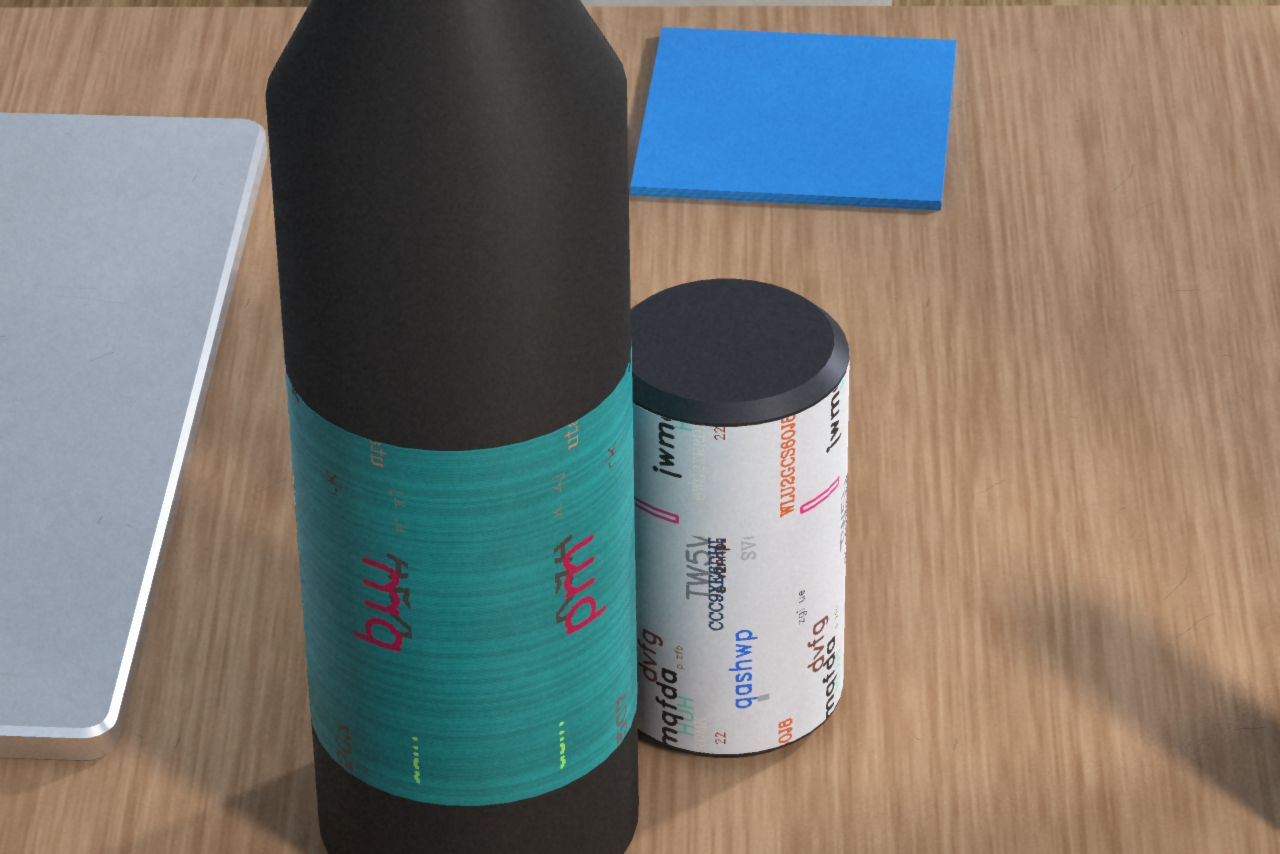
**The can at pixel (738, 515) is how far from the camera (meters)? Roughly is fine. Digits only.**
1.2

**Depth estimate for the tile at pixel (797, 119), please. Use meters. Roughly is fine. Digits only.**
1.5

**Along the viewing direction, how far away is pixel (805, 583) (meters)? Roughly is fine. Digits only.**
1.2

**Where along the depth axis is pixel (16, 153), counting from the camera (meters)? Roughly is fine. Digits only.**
1.5

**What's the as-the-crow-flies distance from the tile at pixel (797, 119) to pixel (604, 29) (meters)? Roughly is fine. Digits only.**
0.1

